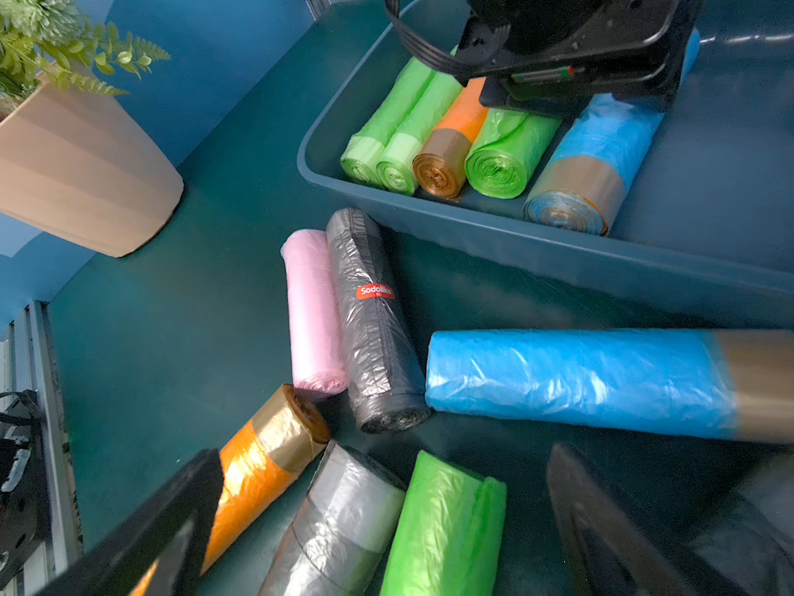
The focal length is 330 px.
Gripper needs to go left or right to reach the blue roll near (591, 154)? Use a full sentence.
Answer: To grasp the blue roll near (591, 154), the jaws have to slide right.
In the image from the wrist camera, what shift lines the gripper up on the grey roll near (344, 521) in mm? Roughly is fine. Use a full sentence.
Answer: You point straight at the grey roll near (344, 521) after moving 18 millimetres to the left and 82 millimetres down.
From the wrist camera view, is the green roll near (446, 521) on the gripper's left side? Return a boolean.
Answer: False
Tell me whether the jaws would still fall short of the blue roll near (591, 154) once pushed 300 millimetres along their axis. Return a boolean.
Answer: False
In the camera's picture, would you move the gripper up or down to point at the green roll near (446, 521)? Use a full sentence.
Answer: In the gripper's camera frame, the direction toward the green roll near (446, 521) is down.
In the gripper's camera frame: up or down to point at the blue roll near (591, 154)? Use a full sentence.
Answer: In the wrist camera image, pointing straight at the blue roll near (591, 154) requires the gripper to move up.
